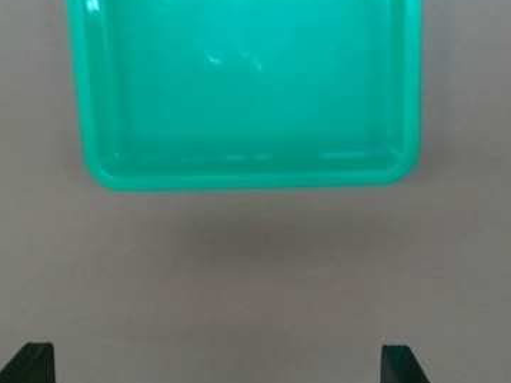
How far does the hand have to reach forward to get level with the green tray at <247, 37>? In the gripper's forward direction, the gap from the tips to the green tray at <247, 37> measures 40.1 centimeters.
